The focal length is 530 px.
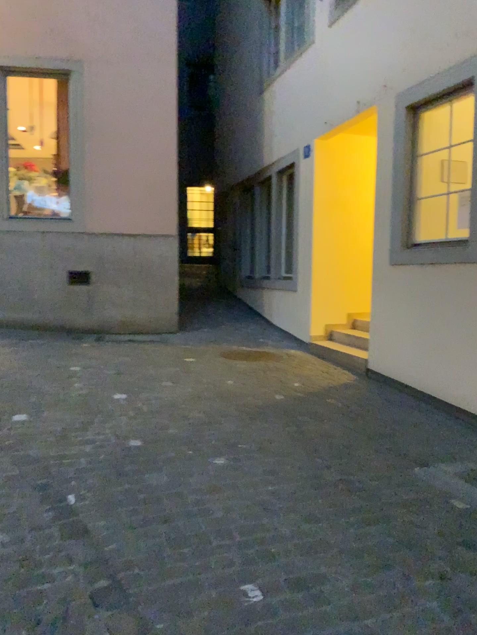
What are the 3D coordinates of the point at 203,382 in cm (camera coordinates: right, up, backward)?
(-30, -63, -468)

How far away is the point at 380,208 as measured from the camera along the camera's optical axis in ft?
15.9

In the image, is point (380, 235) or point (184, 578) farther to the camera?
point (380, 235)

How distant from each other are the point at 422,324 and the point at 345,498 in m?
2.21

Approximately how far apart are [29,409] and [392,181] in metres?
3.55

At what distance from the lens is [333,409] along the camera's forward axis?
4.16 meters

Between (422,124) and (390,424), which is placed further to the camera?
(422,124)

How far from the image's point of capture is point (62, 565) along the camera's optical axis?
209 cm

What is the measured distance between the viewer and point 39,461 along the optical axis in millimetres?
2977

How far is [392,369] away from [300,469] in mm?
2030

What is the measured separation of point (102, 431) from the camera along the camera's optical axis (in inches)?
136

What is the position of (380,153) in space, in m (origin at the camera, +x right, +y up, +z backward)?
(1.30, 1.43, -4.82)

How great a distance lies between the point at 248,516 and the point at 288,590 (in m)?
0.57

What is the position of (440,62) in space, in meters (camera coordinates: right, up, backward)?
(1.59, 1.96, -4.16)

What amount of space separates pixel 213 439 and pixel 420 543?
149 cm

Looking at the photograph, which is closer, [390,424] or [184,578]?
[184,578]

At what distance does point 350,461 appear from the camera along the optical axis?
3.22 m

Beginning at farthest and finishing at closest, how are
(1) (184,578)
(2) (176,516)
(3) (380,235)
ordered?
(3) (380,235) → (2) (176,516) → (1) (184,578)

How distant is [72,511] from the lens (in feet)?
8.19

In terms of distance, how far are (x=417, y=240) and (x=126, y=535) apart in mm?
3562

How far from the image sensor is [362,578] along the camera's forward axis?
2.10m

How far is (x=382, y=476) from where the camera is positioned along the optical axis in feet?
9.99

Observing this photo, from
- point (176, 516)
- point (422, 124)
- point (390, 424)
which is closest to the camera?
point (176, 516)
